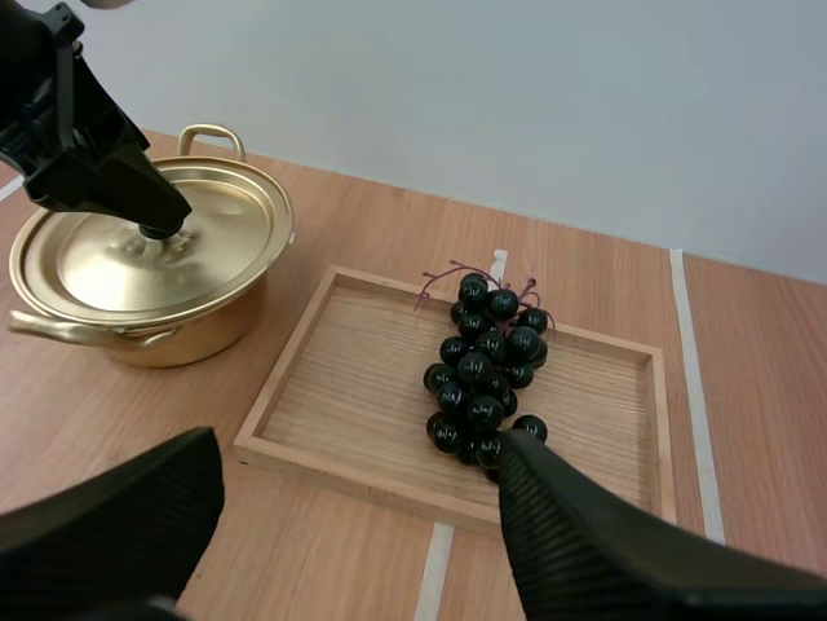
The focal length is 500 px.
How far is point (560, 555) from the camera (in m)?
0.078
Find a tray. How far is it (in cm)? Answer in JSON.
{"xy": [350, 390], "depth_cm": 34.0}
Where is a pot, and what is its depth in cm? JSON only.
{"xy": [169, 325], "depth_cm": 28.9}
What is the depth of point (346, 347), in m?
0.362
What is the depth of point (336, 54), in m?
0.417
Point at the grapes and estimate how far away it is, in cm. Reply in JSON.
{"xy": [486, 370], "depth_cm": 29.3}
